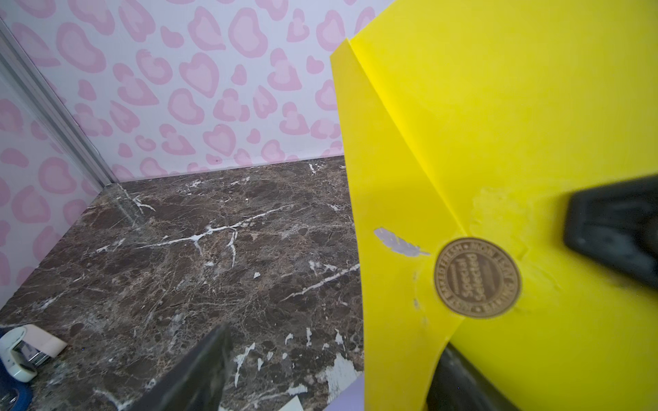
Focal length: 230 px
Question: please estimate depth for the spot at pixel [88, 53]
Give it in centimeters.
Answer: 40.8

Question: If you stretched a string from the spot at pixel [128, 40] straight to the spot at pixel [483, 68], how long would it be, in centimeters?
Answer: 56.4

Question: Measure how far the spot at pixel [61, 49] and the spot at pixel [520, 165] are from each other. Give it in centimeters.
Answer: 65.6

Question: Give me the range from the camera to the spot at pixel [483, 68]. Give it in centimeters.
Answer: 6.5

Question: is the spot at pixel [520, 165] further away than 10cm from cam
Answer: No.

